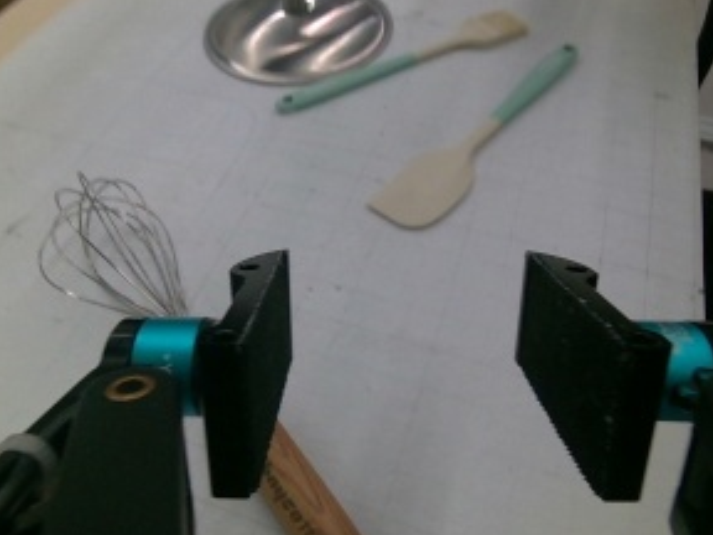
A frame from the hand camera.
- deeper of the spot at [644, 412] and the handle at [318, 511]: handle at [318, 511]
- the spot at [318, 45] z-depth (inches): 15.8
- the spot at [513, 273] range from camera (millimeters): 285
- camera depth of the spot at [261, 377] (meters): 0.087
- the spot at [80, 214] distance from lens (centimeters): 31.9
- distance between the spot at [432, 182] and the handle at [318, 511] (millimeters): 196
